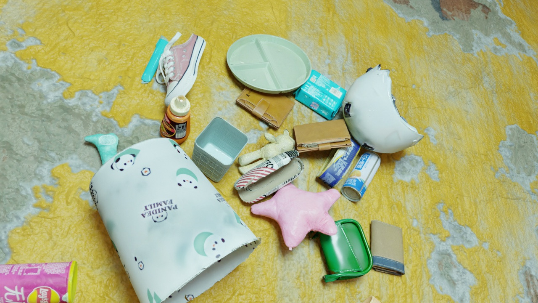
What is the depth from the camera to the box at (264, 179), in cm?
86.8
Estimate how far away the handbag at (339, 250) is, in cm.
85.9
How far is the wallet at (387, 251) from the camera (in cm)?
91.4
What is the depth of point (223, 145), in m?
0.798
